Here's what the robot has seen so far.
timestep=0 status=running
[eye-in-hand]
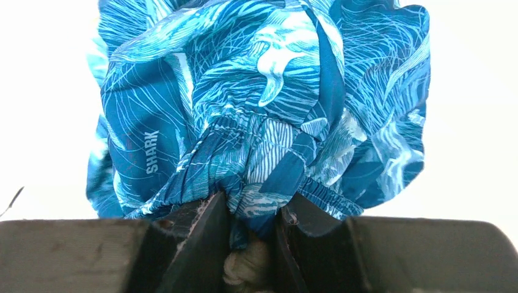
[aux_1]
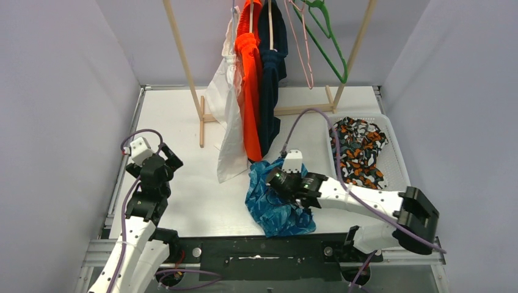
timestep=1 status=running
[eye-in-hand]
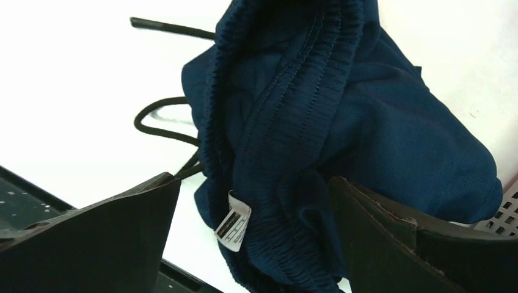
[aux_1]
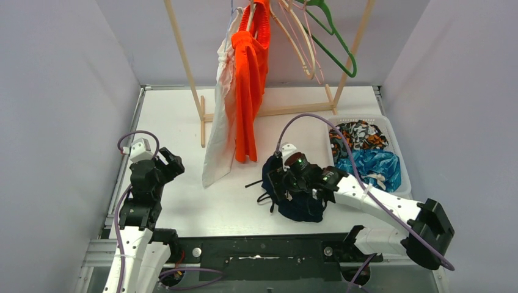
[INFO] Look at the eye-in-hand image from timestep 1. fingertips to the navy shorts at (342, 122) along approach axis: 24 millimeters
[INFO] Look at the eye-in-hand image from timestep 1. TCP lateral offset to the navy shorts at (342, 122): 51 millimeters right
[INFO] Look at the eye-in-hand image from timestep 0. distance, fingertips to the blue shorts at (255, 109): 66 millimeters
